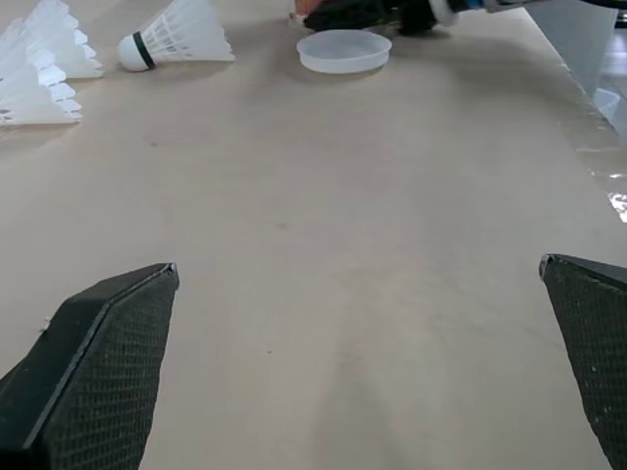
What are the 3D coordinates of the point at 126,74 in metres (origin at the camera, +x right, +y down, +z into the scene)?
(-0.143, -0.123, 0.410)

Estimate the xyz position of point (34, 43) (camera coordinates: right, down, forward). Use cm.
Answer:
(-17.5, -12.0, 33.6)

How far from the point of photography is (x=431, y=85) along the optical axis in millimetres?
359

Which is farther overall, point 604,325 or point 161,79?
point 161,79

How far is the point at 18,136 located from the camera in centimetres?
33.0

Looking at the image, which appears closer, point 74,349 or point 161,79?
point 74,349

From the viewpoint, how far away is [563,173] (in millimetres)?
257

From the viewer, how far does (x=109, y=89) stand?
15.28 inches

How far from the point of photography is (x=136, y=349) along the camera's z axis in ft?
0.268

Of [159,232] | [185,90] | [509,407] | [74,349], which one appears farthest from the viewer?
[185,90]

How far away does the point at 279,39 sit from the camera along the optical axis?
46.5 cm

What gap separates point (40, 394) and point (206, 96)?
328 millimetres

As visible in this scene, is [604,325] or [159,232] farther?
[159,232]

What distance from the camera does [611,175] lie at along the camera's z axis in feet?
0.835

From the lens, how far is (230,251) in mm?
222

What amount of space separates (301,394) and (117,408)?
9.3 cm

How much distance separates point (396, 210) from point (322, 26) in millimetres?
266

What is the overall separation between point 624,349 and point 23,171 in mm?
303

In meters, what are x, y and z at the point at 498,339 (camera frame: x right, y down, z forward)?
(0.061, 0.034, 0.173)

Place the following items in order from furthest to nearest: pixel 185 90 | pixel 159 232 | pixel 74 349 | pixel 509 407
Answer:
pixel 185 90
pixel 159 232
pixel 509 407
pixel 74 349

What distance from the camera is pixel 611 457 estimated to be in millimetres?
77

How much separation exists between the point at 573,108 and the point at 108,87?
1.048ft

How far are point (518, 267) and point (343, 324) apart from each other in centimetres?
7.4
